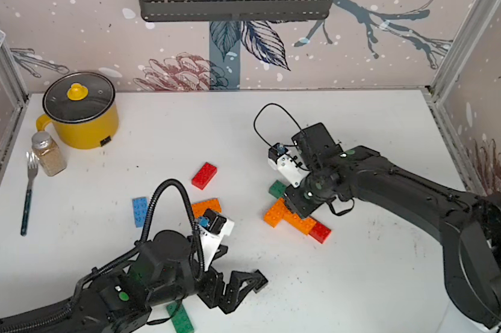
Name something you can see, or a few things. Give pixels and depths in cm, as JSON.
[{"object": "red lego brick", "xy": [205, 175], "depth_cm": 103.4}]
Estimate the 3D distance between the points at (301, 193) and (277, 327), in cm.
26.0
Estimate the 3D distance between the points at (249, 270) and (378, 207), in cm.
36.0
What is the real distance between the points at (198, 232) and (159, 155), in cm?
43.5
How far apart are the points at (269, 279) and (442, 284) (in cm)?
40.8
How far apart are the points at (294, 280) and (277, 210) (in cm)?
14.8
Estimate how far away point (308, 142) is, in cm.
76.3
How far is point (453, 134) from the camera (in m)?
1.196
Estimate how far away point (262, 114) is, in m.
0.833
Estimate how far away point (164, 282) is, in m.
0.633
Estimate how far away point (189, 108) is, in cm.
125.6
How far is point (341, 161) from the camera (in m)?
0.685
